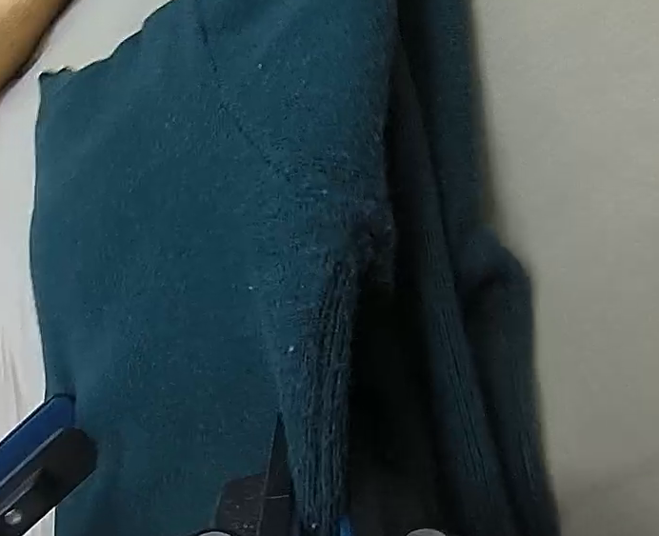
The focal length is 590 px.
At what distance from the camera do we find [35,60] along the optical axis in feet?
1.70

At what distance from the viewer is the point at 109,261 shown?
0.22 m

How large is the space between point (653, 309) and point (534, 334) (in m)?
0.02

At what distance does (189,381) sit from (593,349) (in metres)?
0.12

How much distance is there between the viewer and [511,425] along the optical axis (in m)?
0.10

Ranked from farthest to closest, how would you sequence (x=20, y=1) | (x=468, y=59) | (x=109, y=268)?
(x=20, y=1) > (x=109, y=268) > (x=468, y=59)

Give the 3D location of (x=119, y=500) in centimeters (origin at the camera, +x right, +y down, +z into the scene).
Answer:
(-7.2, 7.9, 18.1)

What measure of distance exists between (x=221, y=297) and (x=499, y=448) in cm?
9.2

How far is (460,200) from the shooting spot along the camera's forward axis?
0.412 ft

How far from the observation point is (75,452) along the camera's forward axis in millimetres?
176

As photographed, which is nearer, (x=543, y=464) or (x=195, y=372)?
(x=543, y=464)

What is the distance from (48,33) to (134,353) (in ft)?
1.59

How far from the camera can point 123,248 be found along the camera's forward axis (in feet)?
0.69

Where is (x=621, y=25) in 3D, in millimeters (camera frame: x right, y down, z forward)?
(62, -52, 106)

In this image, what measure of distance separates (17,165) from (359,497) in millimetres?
440

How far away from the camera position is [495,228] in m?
0.12

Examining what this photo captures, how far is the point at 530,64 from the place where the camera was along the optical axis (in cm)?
12.1

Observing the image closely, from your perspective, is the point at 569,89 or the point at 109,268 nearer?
the point at 569,89

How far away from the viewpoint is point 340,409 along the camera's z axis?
4.04 inches

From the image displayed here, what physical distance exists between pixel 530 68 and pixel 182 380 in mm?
128

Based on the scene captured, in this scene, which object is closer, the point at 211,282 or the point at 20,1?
the point at 211,282

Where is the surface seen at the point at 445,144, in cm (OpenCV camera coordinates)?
(2.7, -2.9, 13.2)

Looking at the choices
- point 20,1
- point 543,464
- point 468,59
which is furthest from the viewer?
point 20,1
